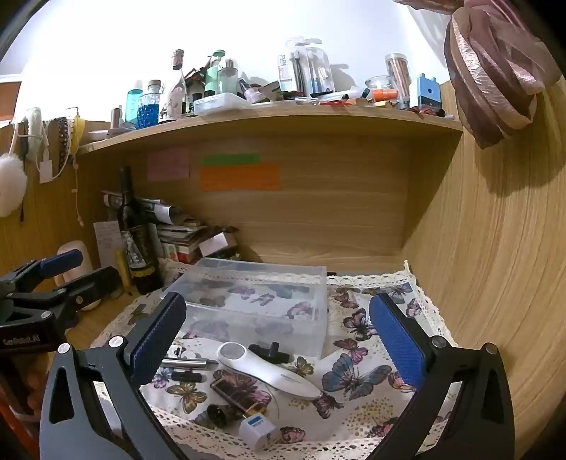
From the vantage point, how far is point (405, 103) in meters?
0.31

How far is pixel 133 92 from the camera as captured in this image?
14.06 inches

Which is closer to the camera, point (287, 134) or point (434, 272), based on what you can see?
point (434, 272)

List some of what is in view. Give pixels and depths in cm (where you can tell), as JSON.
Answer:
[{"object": "wooden side wall", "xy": [495, 283]}, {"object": "white plug adapter", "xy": [257, 430]}, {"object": "white handheld magnifier", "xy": [263, 371], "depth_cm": 23.4}, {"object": "butterfly cloth", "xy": [357, 375], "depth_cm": 23.9}, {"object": "round dark cap", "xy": [216, 413], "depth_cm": 17.4}]

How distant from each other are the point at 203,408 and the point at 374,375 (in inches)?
8.96

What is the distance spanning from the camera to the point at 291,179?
494 mm

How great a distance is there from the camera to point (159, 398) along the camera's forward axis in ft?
0.63

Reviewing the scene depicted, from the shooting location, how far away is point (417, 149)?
0.38 m

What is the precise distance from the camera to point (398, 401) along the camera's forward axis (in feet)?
0.59

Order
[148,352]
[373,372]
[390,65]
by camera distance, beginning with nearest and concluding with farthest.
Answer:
1. [148,352]
2. [373,372]
3. [390,65]

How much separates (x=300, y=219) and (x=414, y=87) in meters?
0.39

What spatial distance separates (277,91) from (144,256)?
40.7cm

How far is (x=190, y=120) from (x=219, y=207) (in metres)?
0.28

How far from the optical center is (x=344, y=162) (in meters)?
0.46

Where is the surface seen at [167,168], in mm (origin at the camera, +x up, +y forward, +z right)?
(180, 525, -301)

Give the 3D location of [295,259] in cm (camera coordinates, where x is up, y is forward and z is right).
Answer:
(-6.5, 55.5, 4.7)

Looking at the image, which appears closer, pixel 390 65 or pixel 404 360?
pixel 404 360

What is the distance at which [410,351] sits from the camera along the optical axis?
63 mm
